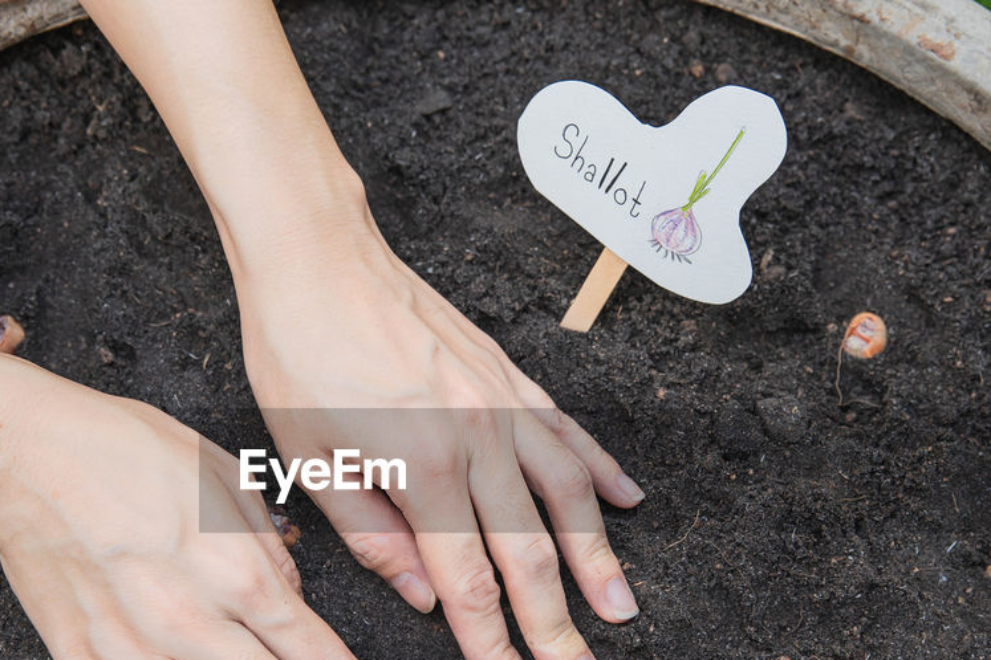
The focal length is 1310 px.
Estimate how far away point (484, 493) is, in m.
0.419
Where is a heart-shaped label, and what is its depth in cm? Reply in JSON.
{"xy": [658, 180], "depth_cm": 43.9}
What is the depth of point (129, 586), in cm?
39.8
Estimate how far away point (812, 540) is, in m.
0.448
